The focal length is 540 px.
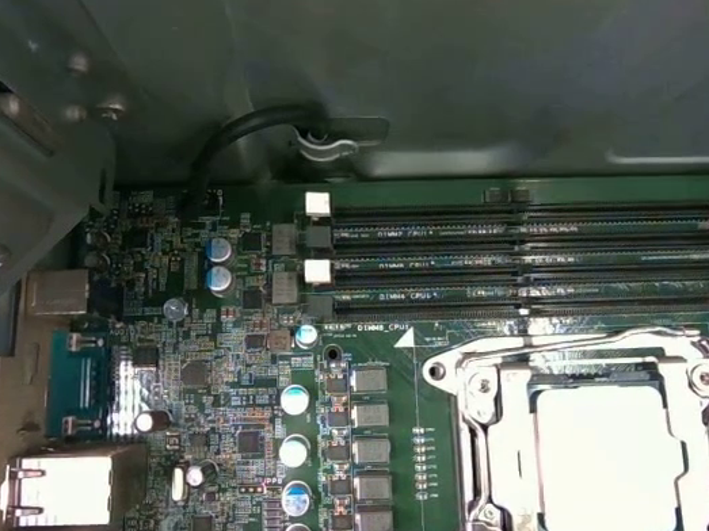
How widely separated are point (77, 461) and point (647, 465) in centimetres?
16.0

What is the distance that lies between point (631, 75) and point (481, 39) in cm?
4.1

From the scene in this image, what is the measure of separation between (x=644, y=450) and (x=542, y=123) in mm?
101

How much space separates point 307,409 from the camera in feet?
0.54

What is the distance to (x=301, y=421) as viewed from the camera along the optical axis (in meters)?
0.16

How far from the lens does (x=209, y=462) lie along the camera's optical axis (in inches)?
6.25

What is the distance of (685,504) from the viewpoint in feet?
0.52

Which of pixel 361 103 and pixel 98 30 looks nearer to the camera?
pixel 98 30

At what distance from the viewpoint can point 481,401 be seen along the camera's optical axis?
164 mm

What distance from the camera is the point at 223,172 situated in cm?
17.0

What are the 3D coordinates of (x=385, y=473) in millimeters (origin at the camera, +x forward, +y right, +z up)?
(156, 9, -61)

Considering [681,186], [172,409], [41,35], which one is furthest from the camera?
[681,186]

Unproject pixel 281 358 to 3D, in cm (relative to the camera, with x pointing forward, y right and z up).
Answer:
(16.6, -2.3, -2.9)

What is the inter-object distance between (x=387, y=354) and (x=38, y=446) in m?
0.10

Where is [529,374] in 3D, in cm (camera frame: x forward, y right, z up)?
(16.4, 5.3, -3.3)

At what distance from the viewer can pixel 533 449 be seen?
159 millimetres

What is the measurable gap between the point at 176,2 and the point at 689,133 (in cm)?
14.6

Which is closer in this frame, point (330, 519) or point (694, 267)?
point (330, 519)

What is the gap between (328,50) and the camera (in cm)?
11.7

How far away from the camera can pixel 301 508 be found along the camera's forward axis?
150 millimetres

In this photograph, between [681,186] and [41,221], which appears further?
[681,186]

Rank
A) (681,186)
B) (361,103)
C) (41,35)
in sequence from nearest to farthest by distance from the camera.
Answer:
1. (41,35)
2. (361,103)
3. (681,186)

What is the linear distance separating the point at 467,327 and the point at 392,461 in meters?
0.05
